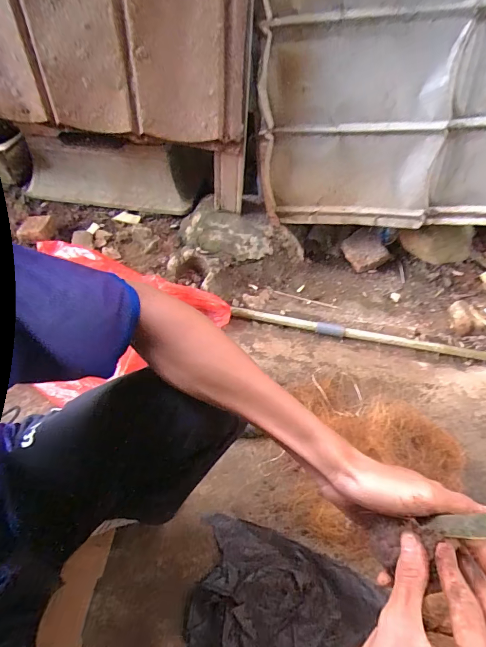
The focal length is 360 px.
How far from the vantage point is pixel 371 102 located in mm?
850

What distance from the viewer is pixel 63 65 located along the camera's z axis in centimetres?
79.9

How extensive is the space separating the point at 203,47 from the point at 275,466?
884 millimetres

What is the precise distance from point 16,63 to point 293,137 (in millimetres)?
647

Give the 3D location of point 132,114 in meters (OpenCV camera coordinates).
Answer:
(-0.254, -0.480, 0.828)

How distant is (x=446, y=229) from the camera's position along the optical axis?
3.197 feet

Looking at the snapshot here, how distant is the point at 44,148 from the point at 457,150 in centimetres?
115.4

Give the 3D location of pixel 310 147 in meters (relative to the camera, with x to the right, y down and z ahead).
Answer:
(0.171, -0.445, 0.911)

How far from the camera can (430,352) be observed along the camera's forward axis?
92.5 centimetres

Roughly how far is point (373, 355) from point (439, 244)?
1.277 ft

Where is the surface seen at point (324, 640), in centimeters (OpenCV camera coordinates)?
(12.6, 48.9, 55.7)

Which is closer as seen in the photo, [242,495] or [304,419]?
[304,419]

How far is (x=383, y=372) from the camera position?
34.99 inches

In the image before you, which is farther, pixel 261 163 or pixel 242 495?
pixel 261 163

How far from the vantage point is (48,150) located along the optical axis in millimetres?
1118

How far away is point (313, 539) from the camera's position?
649 mm

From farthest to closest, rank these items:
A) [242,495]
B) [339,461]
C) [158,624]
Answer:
1. [242,495]
2. [158,624]
3. [339,461]

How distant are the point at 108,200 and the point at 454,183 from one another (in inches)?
38.83

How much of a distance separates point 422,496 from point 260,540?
0.477 meters

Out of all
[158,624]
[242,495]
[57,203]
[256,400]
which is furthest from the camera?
[57,203]

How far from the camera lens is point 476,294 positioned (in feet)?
3.591

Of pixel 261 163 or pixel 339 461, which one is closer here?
pixel 339 461

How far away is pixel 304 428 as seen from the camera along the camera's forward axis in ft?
0.970
